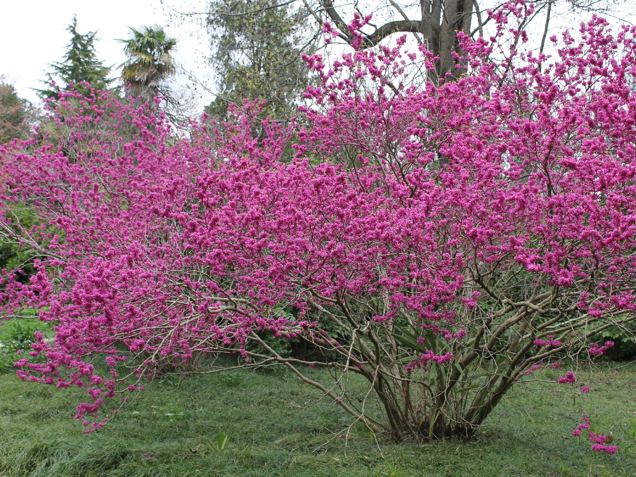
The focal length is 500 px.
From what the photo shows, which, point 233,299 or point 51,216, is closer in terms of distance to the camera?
point 233,299

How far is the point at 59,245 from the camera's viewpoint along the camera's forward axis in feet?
17.5

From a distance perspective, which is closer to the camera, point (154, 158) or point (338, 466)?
point (338, 466)

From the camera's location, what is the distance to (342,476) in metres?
3.77

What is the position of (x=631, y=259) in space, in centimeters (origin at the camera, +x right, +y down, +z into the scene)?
(211, 14, 330)

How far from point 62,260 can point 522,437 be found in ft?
16.7

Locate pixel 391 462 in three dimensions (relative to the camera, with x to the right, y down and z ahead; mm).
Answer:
(599, 1808, 4014)

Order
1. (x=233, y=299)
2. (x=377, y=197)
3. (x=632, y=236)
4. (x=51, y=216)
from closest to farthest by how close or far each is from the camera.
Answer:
1. (x=632, y=236)
2. (x=233, y=299)
3. (x=377, y=197)
4. (x=51, y=216)

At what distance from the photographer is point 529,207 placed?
11.3ft

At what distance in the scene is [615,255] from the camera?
3.37m

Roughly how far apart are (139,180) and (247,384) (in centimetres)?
334

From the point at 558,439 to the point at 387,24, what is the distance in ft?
24.2

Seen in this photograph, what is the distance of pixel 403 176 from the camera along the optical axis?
15.2 feet

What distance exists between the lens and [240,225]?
3757 millimetres

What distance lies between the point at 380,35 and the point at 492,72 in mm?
4789

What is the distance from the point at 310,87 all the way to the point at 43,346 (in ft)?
10.8

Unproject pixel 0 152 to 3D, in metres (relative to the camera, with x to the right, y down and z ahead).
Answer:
(-4.85, -1.31, 7.73)

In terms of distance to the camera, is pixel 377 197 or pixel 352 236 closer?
pixel 352 236

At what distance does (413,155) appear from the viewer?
4.89 m

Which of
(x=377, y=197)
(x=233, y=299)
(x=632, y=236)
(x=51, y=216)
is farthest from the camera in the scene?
(x=51, y=216)

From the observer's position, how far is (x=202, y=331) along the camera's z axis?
4.14 m

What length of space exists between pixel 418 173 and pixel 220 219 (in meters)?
1.66

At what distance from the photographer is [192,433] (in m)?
5.07
